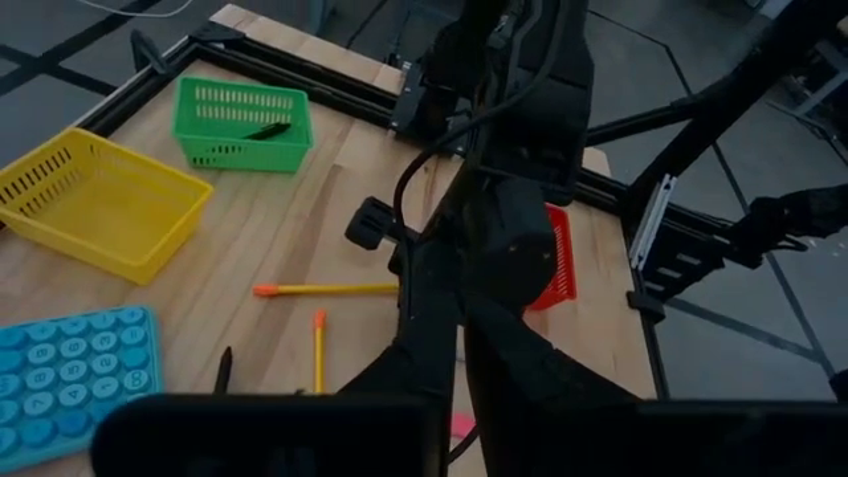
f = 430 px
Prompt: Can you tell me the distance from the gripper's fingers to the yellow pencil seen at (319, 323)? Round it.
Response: 35 centimetres away.

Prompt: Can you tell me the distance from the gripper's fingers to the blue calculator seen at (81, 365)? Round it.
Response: 36 centimetres away.

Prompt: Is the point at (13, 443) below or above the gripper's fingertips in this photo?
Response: In the photo, the point at (13, 443) is below the gripper's fingertips.

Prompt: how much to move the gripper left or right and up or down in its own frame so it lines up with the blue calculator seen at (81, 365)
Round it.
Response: The gripper should go 28 centimetres left and 15 centimetres down.

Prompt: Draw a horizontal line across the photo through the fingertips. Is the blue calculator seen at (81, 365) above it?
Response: No.

